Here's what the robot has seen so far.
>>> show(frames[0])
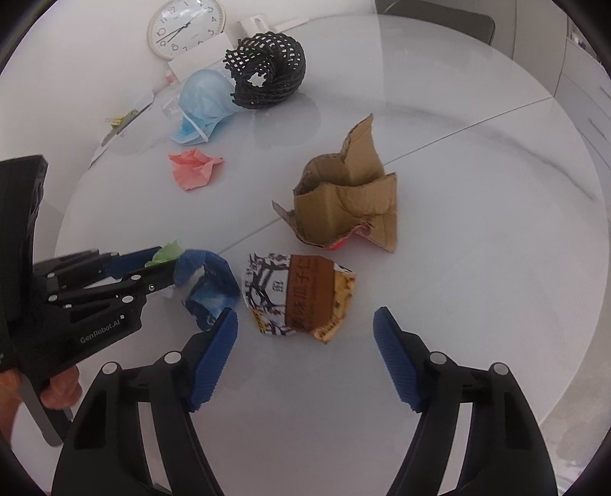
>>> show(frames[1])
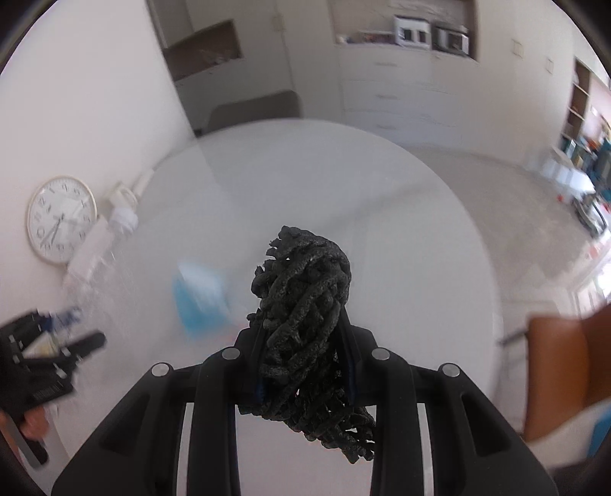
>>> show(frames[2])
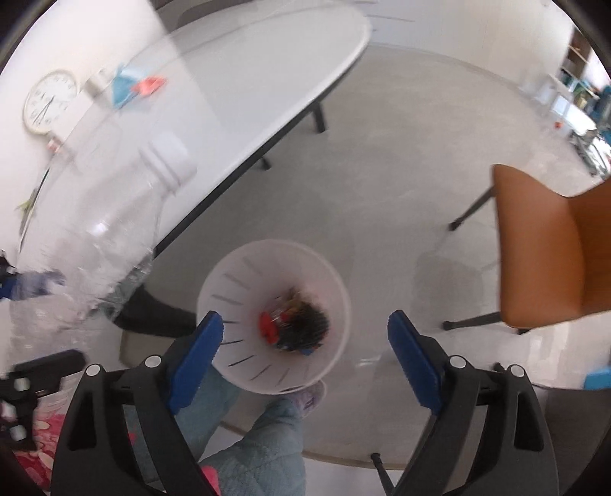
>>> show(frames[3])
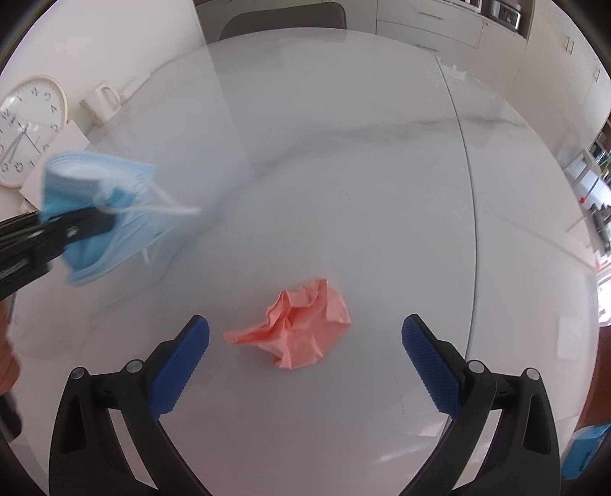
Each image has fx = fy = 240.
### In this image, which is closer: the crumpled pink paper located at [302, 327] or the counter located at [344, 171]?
The crumpled pink paper

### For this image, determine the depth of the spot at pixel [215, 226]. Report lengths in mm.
174mm

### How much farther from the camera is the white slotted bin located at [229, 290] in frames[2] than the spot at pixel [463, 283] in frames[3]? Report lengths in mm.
302mm

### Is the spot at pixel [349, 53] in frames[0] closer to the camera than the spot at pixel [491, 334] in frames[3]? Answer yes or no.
No

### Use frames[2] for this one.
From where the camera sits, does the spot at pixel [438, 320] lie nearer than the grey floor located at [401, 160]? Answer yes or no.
Yes

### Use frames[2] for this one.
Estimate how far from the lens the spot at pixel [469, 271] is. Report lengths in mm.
814mm

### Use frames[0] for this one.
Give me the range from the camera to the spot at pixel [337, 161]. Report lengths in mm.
129mm

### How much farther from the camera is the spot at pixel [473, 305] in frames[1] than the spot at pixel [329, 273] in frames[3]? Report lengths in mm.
134mm

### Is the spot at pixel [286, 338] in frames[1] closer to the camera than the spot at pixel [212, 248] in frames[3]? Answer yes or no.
Yes

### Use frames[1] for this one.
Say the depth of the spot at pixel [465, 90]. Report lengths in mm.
1265mm

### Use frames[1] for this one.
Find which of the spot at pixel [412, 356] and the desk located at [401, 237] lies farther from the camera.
The desk located at [401, 237]

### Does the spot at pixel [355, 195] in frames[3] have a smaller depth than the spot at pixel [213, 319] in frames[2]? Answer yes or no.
No

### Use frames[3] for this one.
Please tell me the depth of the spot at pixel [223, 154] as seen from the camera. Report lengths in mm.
210mm

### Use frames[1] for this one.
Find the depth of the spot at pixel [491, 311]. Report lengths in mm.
270mm

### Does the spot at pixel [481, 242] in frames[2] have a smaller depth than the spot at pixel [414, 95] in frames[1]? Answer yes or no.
Yes

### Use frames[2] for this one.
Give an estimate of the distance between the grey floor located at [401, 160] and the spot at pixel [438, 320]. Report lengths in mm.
748mm

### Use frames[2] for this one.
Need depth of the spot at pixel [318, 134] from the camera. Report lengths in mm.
1134mm

